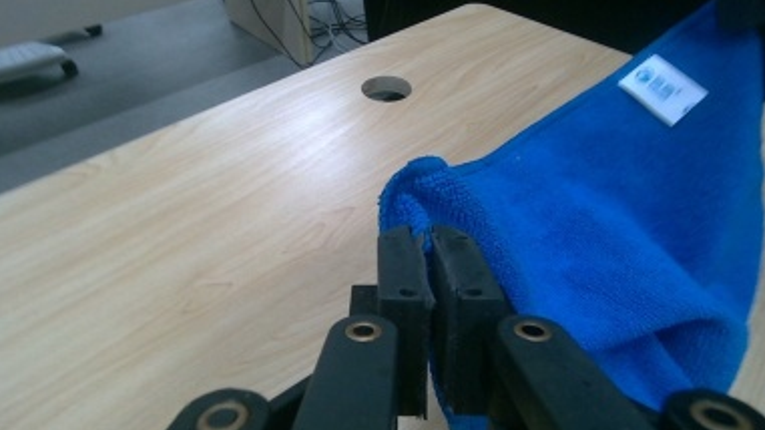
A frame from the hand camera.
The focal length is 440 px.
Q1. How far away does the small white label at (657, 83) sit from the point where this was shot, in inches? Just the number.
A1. 8

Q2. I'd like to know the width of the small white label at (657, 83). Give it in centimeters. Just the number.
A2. 3

